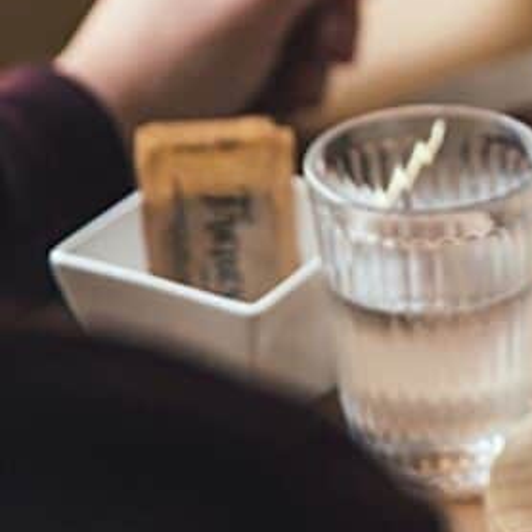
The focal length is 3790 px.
1. The white ceramic caddy @ 194,312: less than 160 centimeters from camera? Write 1 for yes and 0 for no.
1
2. Is the surface at 96,404 located more distant from the camera compared to the wrapped biscuit @ 219,205? Write 1 for yes and 0 for no.
0
3. From where this photo was taken, how far away is the ribbed drinking glass? A rough figure will do.
118 centimeters
